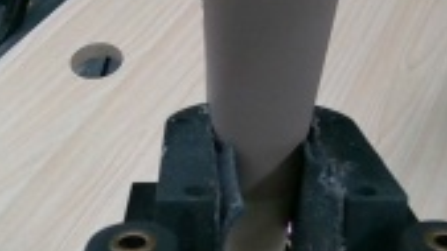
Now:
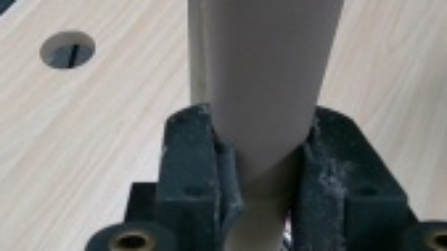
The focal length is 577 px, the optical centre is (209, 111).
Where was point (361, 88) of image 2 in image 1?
[378, 104]
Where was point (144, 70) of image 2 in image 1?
[168, 81]
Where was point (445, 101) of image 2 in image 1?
out of view
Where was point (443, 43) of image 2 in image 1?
out of view
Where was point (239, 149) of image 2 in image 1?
on the gripper
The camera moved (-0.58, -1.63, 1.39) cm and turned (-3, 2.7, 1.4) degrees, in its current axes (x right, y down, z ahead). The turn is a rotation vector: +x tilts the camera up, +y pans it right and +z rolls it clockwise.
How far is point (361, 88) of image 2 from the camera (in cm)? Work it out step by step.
In image 1: (378, 104)
Lens distortion: small
Corrected for the turn = (378, 104) rotated by (3, -2.7, -1.4) degrees = (349, 70)
Shift in y = 70 − 88 = -18 px
Pixels from centre = 70 − 111 = -41 px
Depth = (focal length × move down − pixels from centre × move ahead) / shift = (577 × (-1.63) − (-41) × 1.39) / (-18) = (-940.51 − (-56.99)) / (-18) = -883.52 / (-18) = 49.1 cm
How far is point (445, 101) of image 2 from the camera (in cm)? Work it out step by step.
In image 1: out of view, so can't triangulate
Depth ≈ 48.5 cm
